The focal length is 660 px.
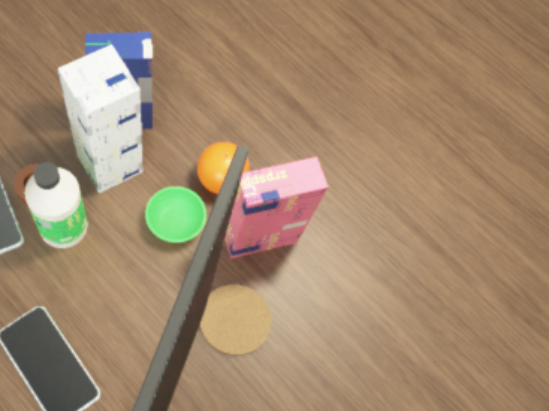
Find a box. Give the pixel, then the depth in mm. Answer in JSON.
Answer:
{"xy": [103, 117], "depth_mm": 764}

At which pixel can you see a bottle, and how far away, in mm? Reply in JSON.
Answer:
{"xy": [56, 205], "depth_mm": 775}

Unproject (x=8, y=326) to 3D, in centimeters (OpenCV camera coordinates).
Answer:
(-34.4, 15.7, 81.6)

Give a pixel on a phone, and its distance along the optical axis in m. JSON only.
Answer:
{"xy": [48, 365], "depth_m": 0.805}

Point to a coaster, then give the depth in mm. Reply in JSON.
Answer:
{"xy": [235, 320], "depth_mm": 877}

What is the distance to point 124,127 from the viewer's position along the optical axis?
2.666ft

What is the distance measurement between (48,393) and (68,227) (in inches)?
8.36

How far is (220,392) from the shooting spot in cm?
83.9

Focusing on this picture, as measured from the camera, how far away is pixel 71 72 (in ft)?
2.474

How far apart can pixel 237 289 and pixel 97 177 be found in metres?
0.242

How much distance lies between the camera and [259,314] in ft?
2.907

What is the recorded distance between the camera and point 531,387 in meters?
0.913

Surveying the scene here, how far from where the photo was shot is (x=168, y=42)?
3.436 feet

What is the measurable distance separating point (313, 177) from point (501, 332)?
14.23 inches

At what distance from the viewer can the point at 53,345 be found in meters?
0.816

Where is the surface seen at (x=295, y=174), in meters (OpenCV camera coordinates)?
(0.022, -0.036, 0.783)

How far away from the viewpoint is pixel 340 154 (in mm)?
1013
